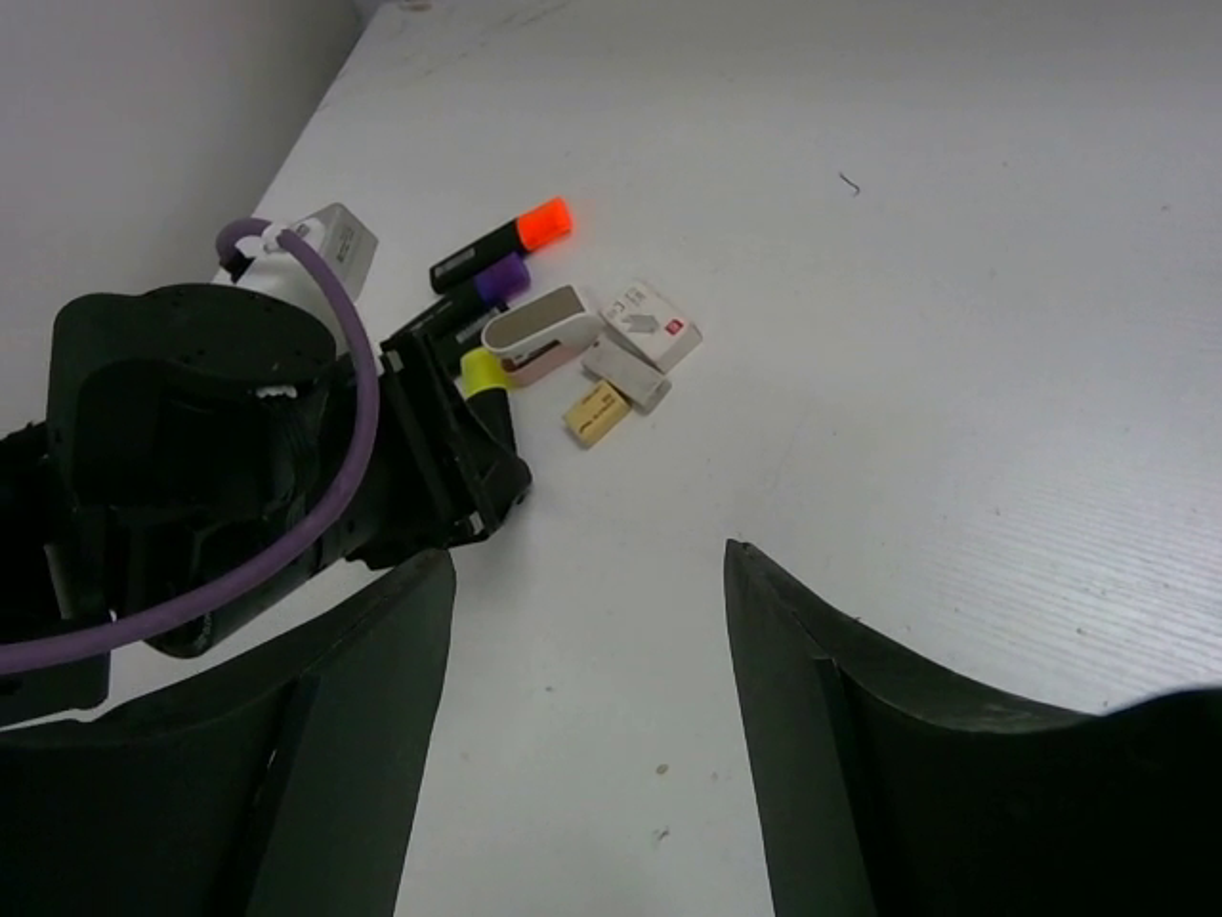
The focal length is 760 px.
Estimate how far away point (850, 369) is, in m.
0.38
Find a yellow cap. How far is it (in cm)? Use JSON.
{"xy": [482, 367], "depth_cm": 45.8}
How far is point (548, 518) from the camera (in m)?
0.42
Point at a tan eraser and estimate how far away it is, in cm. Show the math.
Position in the image: (592, 419)
Opposite edges: (573, 435), (618, 394)
Size in the image = √((618 − 573)² + (435 − 394)²) = 61 px
Real size ≈ 3.3 cm
Depth = focal length × real size / size in the image = 760 × 3.3 / 61 = 41.1 cm
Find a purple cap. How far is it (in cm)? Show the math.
Position in the image: (506, 277)
Opposite edges: (480, 294), (526, 266)
Size in the image = √((526 − 480)² + (294 − 266)²) = 54 px
Real size ≈ 3.4 cm
Depth = focal length × real size / size in the image = 760 × 3.4 / 54 = 47.9 cm
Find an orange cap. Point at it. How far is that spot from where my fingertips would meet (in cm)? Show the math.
Where the fingertips would meet: at (588, 561), depth ≈ 14.9 cm
Orange cap: at (548, 220), depth ≈ 48.0 cm
Ahead = object depth − fingertip depth = 48.0 − 14.9 = 33.1 cm
Right of the fingertips ≈ -3.7 cm
Down from the fingertips ≈ -17.4 cm
Distance = √(ahead² + right² + down²) = √(33.1² + (-3.7)² + (-17.4)²) = 37.6 cm
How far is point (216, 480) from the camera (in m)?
0.22
